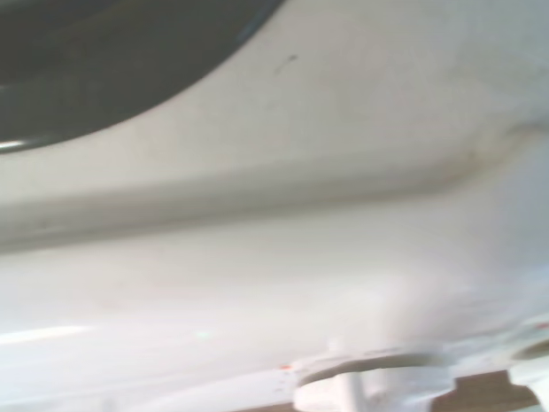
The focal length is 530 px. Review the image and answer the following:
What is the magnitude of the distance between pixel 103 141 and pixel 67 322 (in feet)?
0.130

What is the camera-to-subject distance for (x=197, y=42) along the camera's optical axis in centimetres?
11.8

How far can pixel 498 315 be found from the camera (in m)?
0.127

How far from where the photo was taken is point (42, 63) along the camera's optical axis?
0.385 ft

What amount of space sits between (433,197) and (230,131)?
0.047 meters

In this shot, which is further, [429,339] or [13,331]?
[429,339]

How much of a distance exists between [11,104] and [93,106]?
0.69 inches

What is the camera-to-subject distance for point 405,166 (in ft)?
0.396

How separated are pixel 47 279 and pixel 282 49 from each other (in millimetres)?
71

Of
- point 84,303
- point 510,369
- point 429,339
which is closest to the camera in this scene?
point 84,303

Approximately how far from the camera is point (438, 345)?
143 millimetres

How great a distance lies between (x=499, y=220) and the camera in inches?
4.43

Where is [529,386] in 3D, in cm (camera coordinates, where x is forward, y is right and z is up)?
(18.0, 8.6, -6.1)

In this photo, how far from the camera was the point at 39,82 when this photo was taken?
117 mm

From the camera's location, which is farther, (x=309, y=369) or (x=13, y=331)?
(x=309, y=369)

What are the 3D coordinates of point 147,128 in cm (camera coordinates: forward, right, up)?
(12.0, -2.8, 1.7)

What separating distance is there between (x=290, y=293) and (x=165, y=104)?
0.051m

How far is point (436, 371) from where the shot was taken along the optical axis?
154mm

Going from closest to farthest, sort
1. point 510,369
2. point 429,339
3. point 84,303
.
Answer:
point 84,303 < point 429,339 < point 510,369

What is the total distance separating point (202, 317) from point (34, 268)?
0.035 meters

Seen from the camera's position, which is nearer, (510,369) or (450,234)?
(450,234)

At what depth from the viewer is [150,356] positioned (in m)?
0.119

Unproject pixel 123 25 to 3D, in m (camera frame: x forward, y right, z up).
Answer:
(0.117, -0.033, 0.039)
